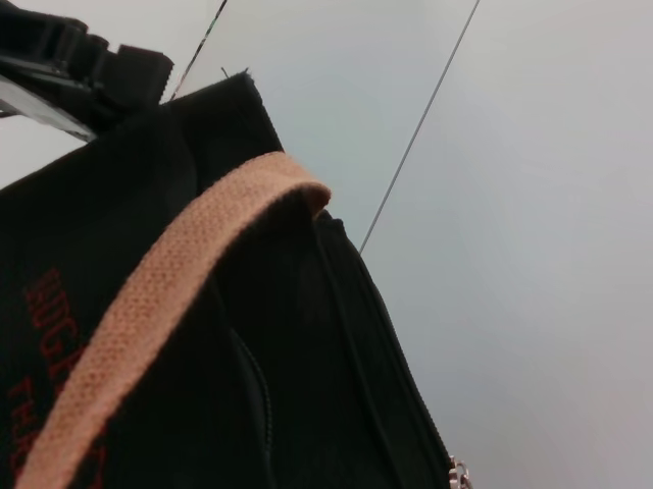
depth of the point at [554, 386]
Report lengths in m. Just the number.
0.476
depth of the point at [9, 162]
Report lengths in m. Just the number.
0.666
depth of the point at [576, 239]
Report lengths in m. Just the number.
0.516
